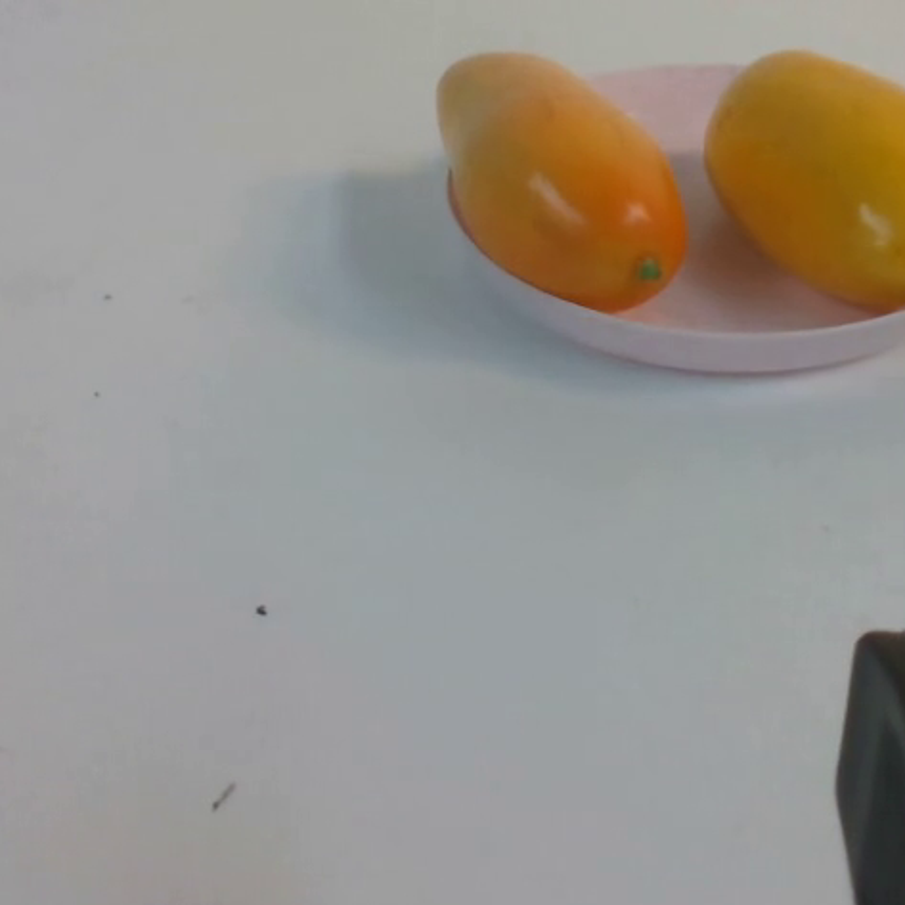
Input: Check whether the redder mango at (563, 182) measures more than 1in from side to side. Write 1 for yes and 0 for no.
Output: 1
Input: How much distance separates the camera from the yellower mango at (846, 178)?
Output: 13.3in
